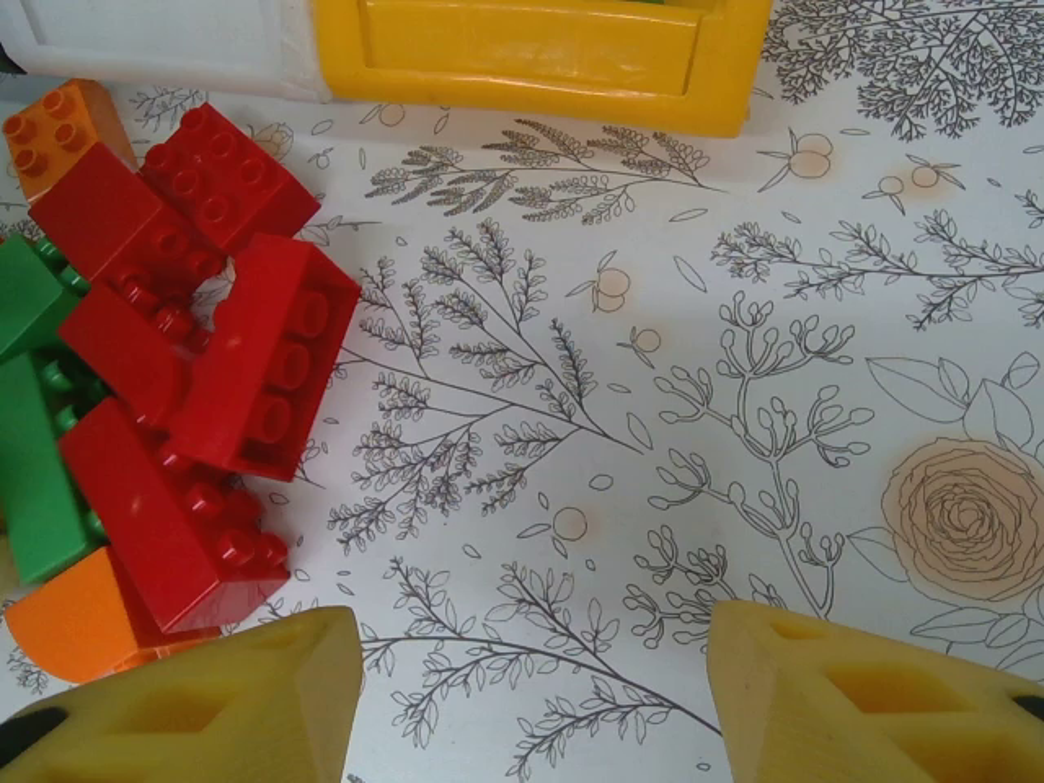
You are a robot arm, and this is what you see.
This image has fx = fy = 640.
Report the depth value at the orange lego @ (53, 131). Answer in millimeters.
about 218mm
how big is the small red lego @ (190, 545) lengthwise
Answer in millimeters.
about 69mm
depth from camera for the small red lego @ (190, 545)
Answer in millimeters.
about 155mm
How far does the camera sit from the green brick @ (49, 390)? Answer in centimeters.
about 18.0cm
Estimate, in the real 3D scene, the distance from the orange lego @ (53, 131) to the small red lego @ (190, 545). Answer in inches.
about 6.4in
